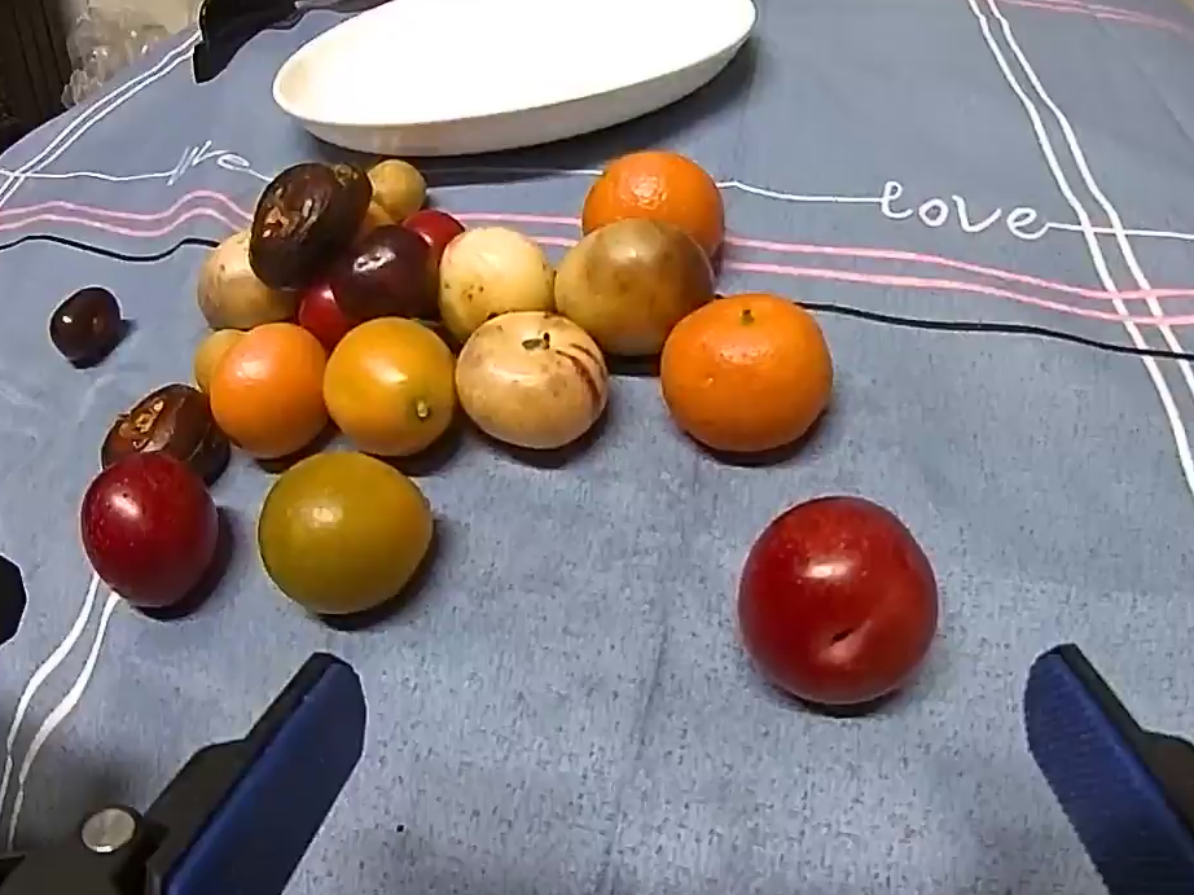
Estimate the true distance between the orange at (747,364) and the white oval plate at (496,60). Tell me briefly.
About 315mm apart.

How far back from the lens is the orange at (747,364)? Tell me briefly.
Maybe 193mm.

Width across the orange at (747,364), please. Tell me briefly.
Probably around 43mm.

